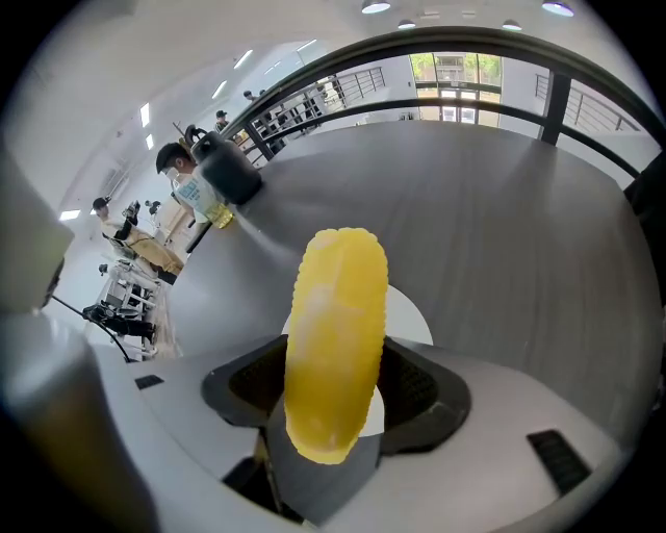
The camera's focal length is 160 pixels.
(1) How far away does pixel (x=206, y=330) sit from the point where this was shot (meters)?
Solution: Its depth is about 0.264 m.
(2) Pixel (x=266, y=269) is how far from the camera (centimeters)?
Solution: Maybe 26.6 cm.
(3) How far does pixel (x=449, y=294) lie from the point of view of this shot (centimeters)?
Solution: The depth is 13.9 cm.
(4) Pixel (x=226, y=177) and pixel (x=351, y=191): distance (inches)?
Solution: About 15.3 in, straight-line.
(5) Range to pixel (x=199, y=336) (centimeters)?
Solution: It's about 26.6 cm away.
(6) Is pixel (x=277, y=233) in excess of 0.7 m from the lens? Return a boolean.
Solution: false
